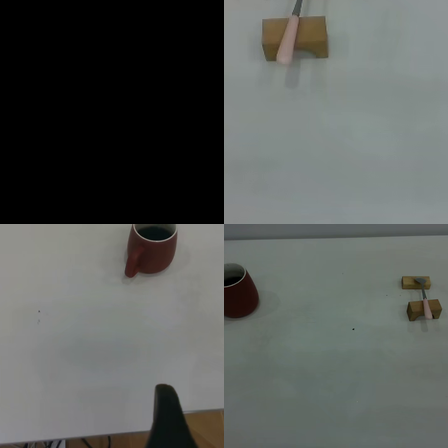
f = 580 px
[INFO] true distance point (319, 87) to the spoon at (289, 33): 5.8 cm
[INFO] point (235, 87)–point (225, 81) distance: 1.2 cm
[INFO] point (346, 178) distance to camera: 51.2 cm
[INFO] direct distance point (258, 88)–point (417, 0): 19.4 cm
